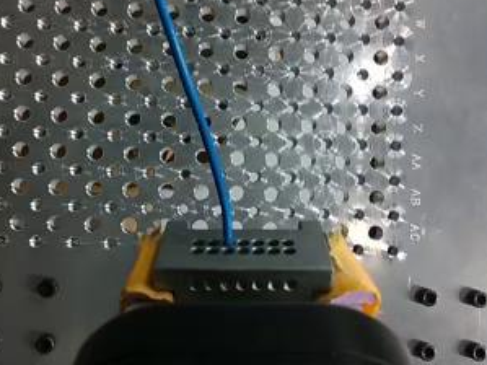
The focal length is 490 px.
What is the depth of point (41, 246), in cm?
27.2
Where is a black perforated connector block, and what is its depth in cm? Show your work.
Position in the image: (276, 266)
Endpoints: (157, 262), (329, 262)
Apparent size = 329 - 157 = 172 px
Real size: about 3.8 cm
Distance = focal length * real size / apparent size = 490 * 3.8 / 172 = 10.8 cm
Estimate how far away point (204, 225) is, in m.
0.276
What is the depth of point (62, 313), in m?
0.272
